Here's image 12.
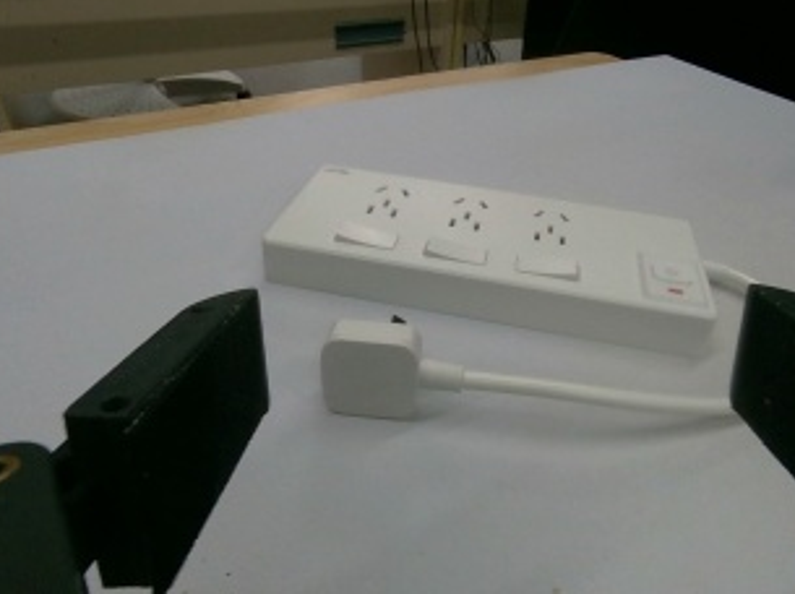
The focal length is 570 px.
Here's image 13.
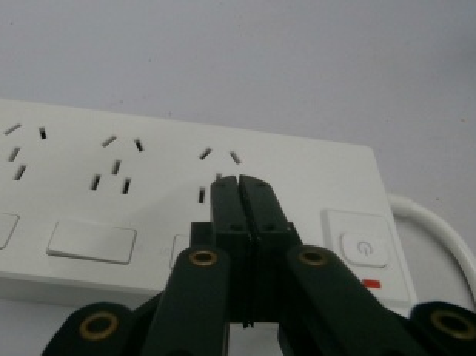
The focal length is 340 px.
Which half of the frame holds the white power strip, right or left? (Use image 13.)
Left
